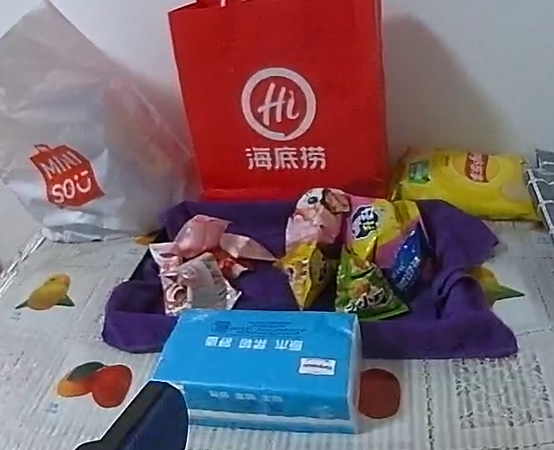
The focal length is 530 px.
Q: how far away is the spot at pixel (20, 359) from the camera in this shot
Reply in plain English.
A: The distance from the camera to the spot at pixel (20, 359) is 0.517 meters.
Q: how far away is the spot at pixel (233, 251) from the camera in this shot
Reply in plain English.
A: The distance from the camera to the spot at pixel (233, 251) is 0.575 meters.
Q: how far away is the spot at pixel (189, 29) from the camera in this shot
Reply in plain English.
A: The distance from the camera to the spot at pixel (189, 29) is 0.548 meters.
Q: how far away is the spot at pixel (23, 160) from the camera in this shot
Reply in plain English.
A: The distance from the camera to the spot at pixel (23, 160) is 0.641 meters.
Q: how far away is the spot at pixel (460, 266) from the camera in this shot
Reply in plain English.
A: The distance from the camera to the spot at pixel (460, 266) is 0.481 meters.
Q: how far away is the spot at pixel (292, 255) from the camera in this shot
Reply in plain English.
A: The distance from the camera to the spot at pixel (292, 255) is 0.509 meters.
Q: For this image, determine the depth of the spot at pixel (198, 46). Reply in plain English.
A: The camera is separated from the spot at pixel (198, 46) by 0.557 meters.
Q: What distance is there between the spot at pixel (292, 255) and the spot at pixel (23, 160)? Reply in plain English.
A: The vector from the spot at pixel (292, 255) to the spot at pixel (23, 160) has a length of 0.394 meters.
